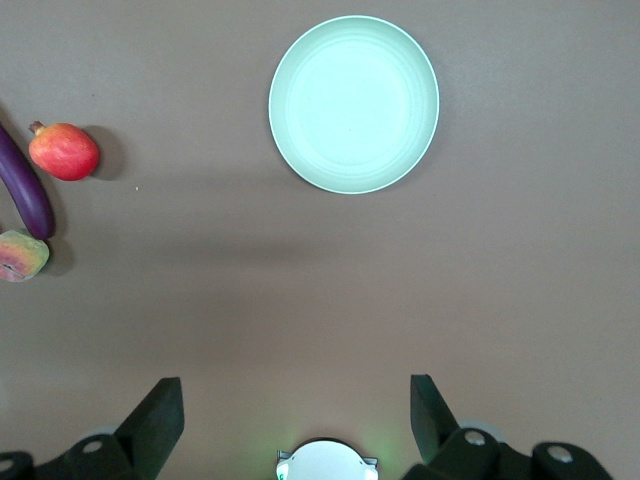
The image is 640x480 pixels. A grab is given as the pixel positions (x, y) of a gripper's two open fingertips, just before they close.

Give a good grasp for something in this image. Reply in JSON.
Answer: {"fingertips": [[57, 119], [76, 184]]}

